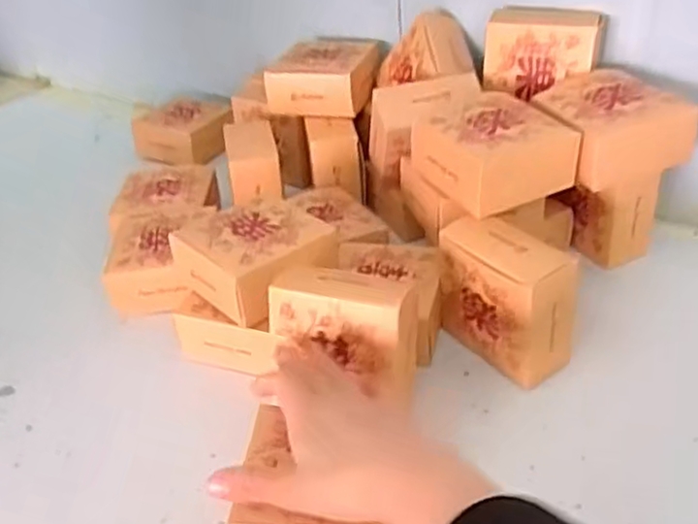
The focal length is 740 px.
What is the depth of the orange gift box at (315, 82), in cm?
82.8
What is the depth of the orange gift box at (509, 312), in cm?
58.7
